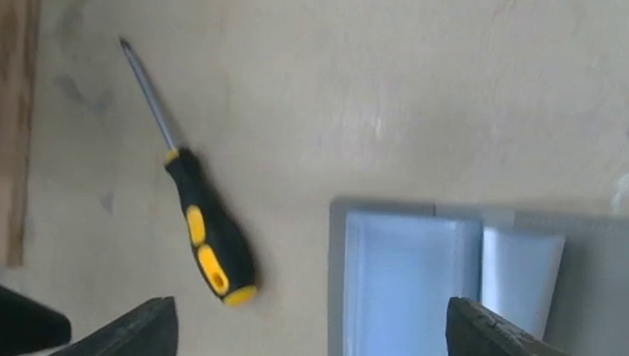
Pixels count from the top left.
The depth of the point at (93, 125) exceeds that of the point at (533, 282) by 18.6 centimeters.
The depth of the point at (388, 118) exceeds that of the point at (622, 134) by 6.0 centimeters.
The depth of the point at (531, 32) exceeds that of the point at (470, 315) by 13.4 centimeters.
